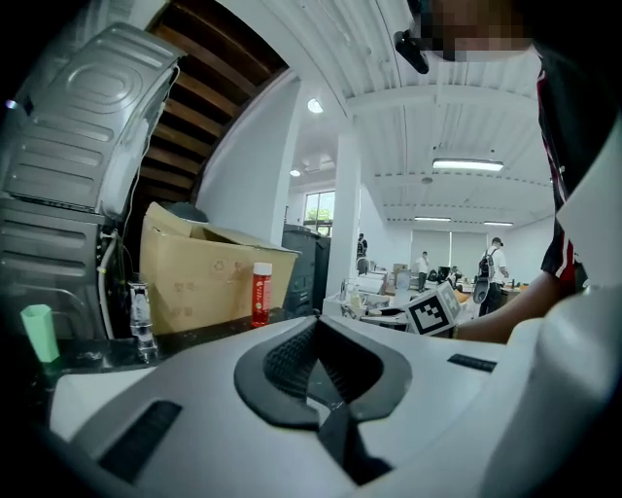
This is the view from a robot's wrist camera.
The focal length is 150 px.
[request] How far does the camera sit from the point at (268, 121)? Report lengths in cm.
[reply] 103.5 cm
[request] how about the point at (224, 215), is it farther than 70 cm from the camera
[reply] yes
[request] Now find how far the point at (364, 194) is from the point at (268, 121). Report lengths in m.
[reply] 5.800 m
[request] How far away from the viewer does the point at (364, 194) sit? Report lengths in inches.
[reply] 237.6 in
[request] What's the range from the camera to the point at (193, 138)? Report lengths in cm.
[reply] 111.6 cm
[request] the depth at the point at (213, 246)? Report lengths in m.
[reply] 0.364 m
